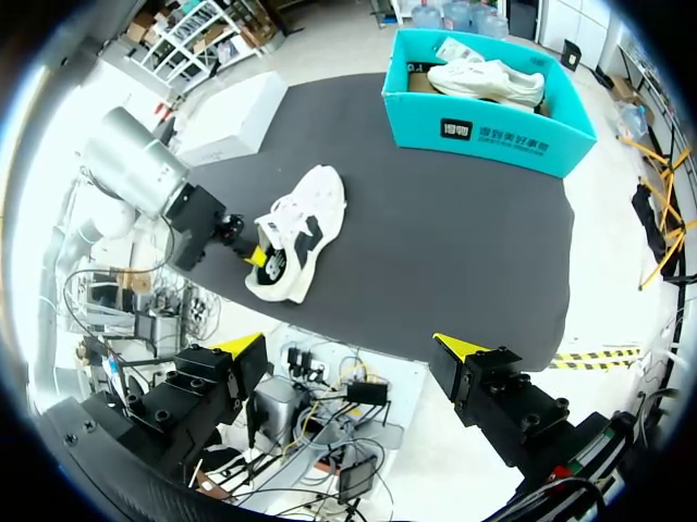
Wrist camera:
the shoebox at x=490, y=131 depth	12 inches
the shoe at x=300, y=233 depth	15 inches
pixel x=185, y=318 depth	62 inches
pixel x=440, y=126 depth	14 inches
